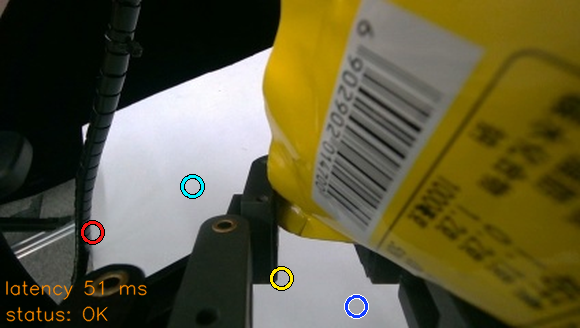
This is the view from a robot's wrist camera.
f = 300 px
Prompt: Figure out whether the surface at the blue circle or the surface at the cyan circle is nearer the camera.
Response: That would be the surface at the blue circle.

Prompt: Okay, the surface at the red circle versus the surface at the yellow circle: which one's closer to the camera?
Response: Going with the surface at the yellow circle.

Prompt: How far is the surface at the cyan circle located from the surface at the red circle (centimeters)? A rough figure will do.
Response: Estimated: 10 cm.

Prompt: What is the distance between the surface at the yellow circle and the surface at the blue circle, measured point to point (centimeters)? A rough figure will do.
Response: Around 5 cm.

